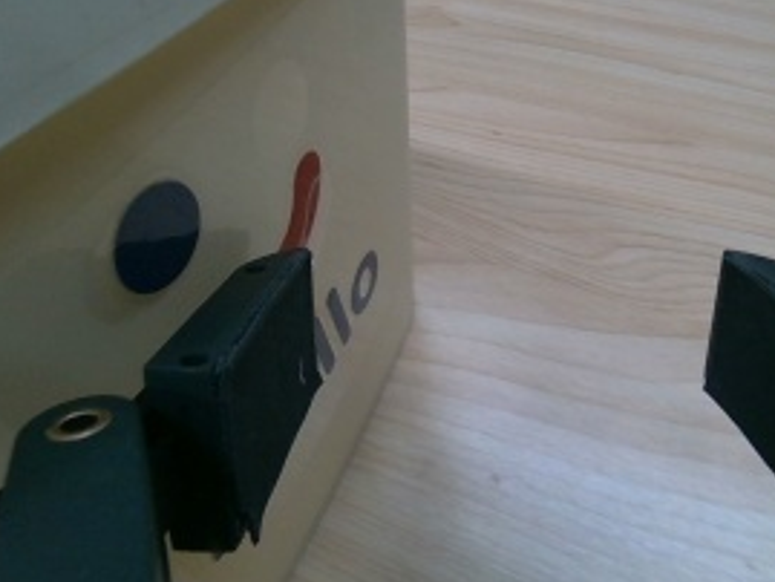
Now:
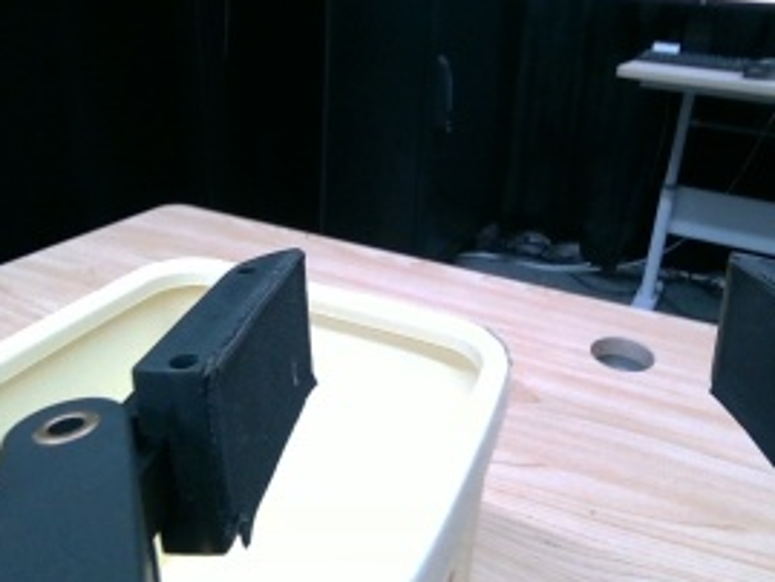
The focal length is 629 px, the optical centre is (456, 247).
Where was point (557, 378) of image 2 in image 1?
[488, 2]
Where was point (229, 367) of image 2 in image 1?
on the gripper
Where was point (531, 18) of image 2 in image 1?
out of view
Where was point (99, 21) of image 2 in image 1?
out of view
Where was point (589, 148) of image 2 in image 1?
out of view
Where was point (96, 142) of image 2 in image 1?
out of view
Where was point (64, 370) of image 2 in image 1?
out of view
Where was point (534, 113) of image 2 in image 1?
out of view
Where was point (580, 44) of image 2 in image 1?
out of view
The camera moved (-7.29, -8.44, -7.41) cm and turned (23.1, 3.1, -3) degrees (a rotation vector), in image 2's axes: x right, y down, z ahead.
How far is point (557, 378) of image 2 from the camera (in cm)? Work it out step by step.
In image 1: (488, 2)
Lens distortion: small
With the camera's turn undone = (488, 2) rotated by (-23.1, -3.1, 3) degrees = (458, 268)
Disparity in y = 268 - 378 = -110 px
Pixels from centre = 268 - 247 = 21 px
Depth = (focal length × move down - pixels from centre × move ahead) / disparity = (629 × (-8.44) - 21 × (-7.41)) / (-110) = (-5308.76 - (-155.61)) / (-110) = -5153.15 / (-110) = 46.8 cm
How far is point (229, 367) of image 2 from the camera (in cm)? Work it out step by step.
In image 1: it moves with the camera, so can't triangulate
Estimated depth ≈ 6.8 cm
